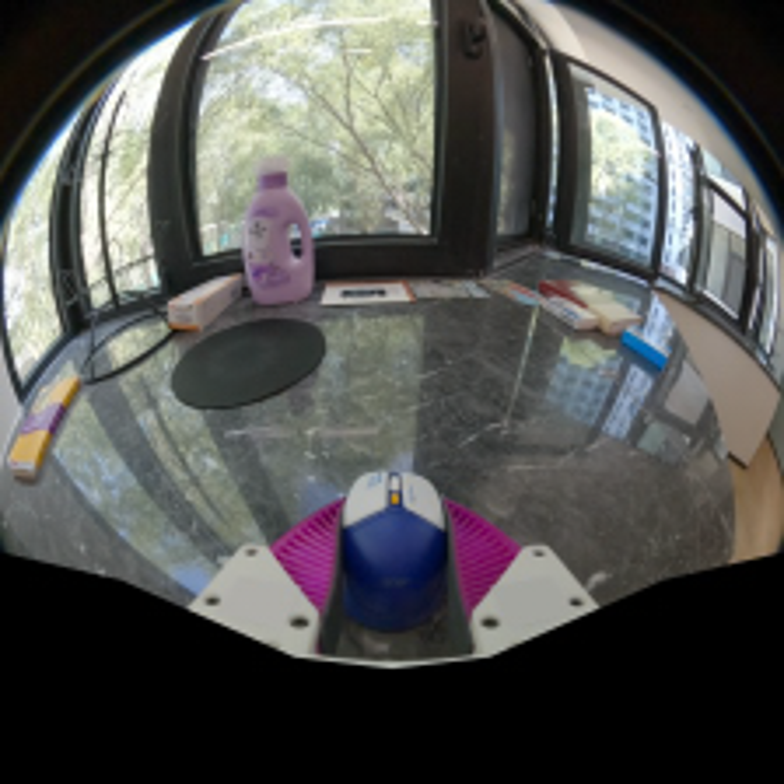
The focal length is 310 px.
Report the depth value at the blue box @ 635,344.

41.4 cm

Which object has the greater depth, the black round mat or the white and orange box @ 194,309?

the white and orange box

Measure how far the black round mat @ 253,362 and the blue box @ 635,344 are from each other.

61.3 cm

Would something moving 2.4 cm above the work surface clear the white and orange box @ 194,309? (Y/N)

N

